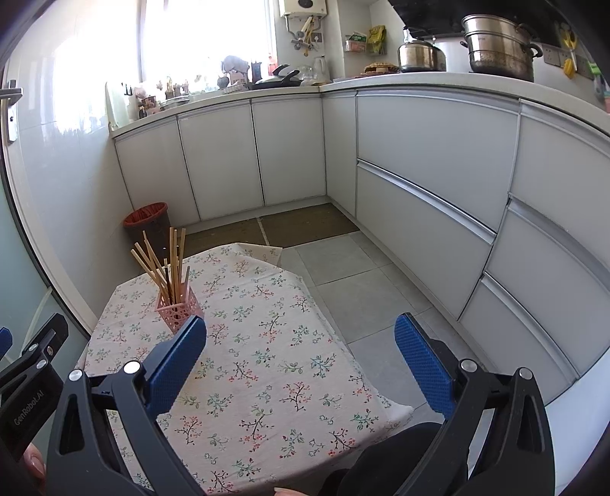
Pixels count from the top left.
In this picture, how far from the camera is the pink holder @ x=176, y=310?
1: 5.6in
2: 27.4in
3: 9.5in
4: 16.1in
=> 4
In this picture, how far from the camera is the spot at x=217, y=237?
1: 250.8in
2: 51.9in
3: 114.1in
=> 2
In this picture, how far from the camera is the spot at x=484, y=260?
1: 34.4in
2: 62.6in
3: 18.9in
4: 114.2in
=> 3
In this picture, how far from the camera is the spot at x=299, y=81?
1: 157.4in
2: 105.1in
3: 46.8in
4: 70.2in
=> 3
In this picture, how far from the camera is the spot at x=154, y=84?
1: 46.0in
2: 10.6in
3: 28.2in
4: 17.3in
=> 1
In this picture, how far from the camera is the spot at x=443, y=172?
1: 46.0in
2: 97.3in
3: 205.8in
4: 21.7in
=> 4
